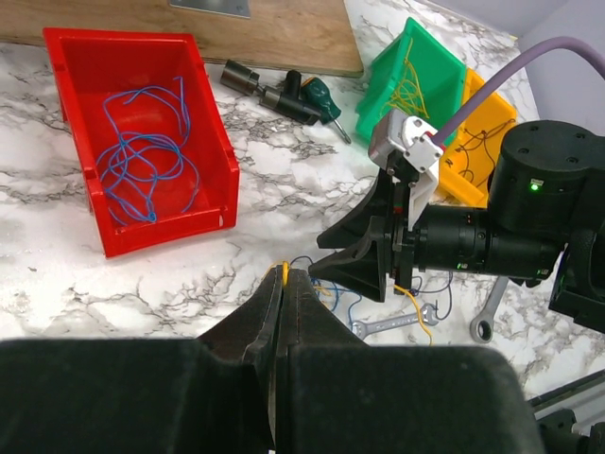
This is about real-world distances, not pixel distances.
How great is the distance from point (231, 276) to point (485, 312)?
388 mm

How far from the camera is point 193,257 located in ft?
1.214

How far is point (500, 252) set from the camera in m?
0.277

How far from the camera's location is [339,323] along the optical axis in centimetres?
8.9

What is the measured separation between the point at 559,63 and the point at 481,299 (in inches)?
22.88

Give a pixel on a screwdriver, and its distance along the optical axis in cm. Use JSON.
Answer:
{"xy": [317, 95], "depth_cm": 46.4}

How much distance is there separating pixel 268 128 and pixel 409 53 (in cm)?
26.0

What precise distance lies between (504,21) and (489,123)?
36.0cm

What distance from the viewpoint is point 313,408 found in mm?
29

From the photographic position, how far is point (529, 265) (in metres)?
0.276

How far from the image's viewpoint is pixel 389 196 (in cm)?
30.6

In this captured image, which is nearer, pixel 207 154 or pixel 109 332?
pixel 109 332

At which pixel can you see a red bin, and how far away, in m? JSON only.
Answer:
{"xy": [213, 124], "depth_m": 0.331}

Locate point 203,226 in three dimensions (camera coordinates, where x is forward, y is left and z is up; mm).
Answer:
(347, 95, 5)

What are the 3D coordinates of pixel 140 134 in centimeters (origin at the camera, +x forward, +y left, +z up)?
(36.2, 16.2, 9.5)

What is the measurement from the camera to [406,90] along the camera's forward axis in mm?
566

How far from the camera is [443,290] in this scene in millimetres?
525

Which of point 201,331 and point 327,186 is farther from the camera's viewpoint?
point 327,186
